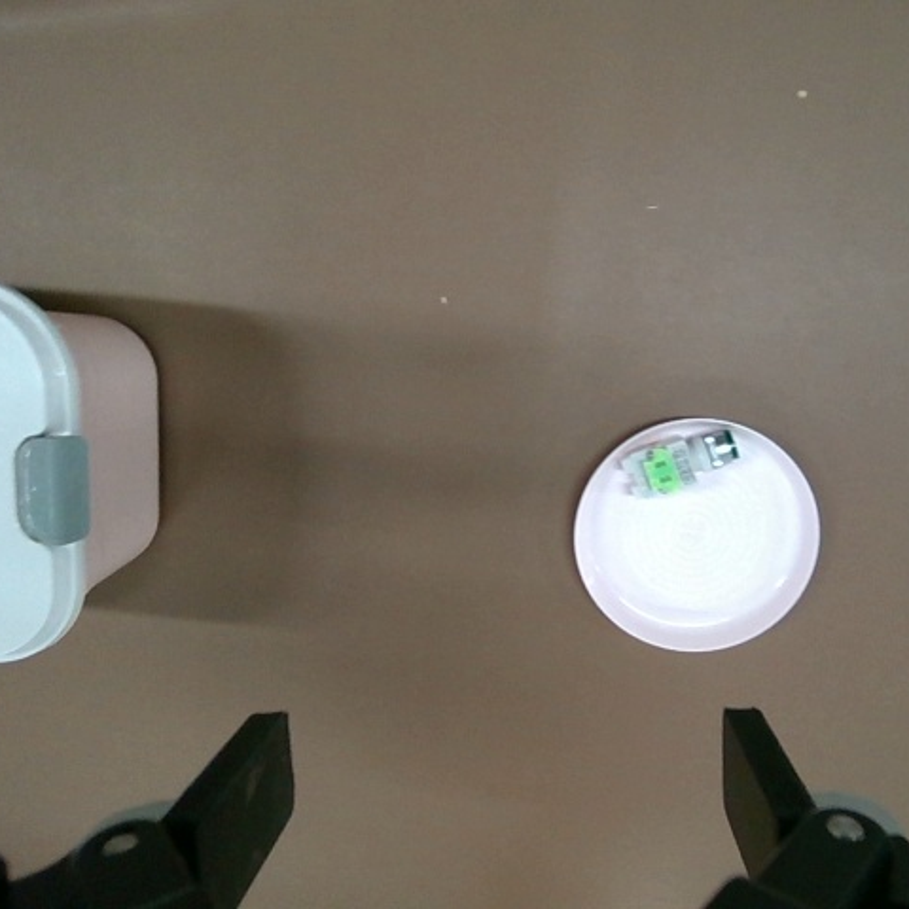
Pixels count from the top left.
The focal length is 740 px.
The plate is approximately 19 cm in width.
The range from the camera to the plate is 58 cm.
